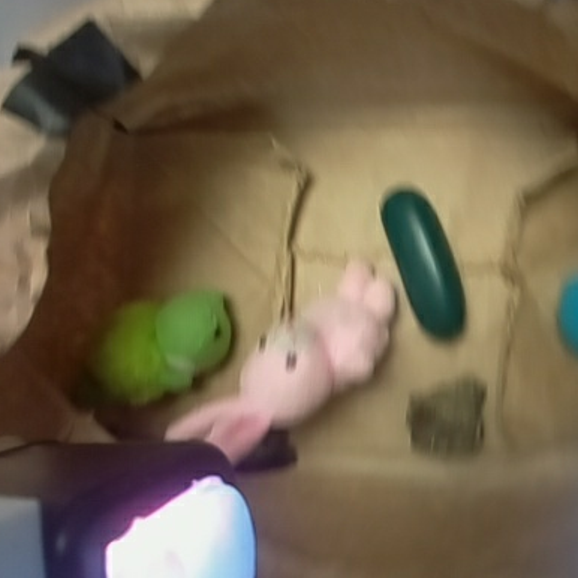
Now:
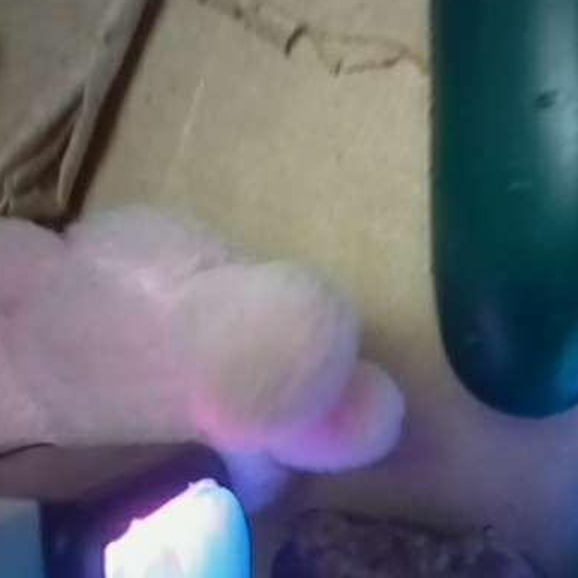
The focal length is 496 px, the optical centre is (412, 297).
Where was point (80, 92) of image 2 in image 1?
[278, 300]
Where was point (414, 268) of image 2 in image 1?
[408, 312]
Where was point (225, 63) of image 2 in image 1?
[322, 273]
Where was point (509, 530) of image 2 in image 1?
[468, 376]
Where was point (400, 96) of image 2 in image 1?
[382, 263]
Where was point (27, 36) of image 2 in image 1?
[239, 287]
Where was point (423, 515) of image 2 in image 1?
[441, 384]
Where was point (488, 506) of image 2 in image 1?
[459, 372]
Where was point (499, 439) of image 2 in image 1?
[453, 351]
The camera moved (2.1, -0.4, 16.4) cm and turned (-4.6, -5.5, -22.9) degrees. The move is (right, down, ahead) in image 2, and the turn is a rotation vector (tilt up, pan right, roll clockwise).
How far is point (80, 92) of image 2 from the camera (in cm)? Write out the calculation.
In image 1: (278, 300)
Lens distortion: too large to triangulate
Depth by eye ≈ 7.7 cm
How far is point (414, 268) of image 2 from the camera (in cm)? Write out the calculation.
In image 1: (408, 312)
Lens distortion: small
Without the rotation = (408, 312) rotated by (4.6, 5.5, 22.9) degrees = (457, 280)
Parallax in x = 457 - 414 = 43 px
Pixels from centre = 457 - 412 = 45 px
Depth = (focal length * move right - pixels from centre * move ahead) / parallax = (496 * 2.1 - 45 * 16.4) / 43 = (1041.6 - 738) / 43 = 303.6 / 43 = 7.1 cm
